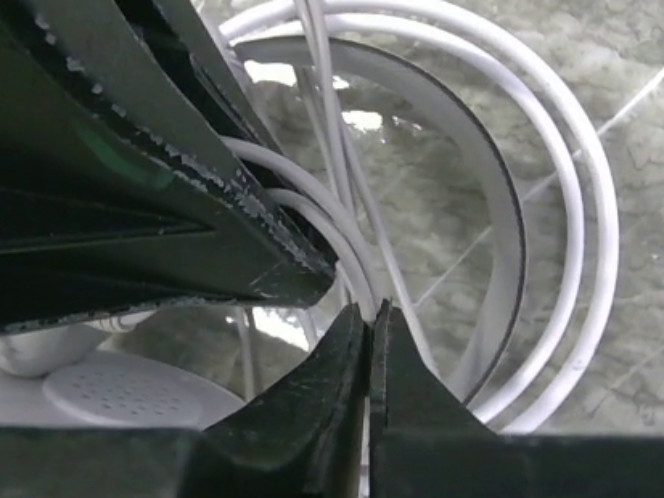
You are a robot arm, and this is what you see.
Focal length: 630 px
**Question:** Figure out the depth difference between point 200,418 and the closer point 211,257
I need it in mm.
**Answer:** 119 millimeters

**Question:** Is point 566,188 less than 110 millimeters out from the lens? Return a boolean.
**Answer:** false

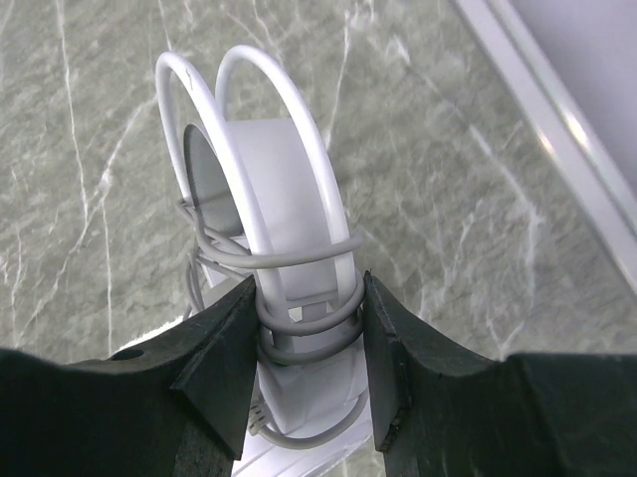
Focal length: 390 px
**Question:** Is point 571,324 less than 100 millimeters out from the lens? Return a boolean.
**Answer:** false

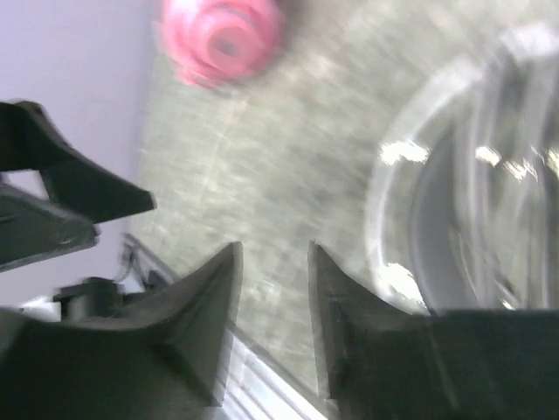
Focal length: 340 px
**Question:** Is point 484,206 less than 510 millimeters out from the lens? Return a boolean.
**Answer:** true

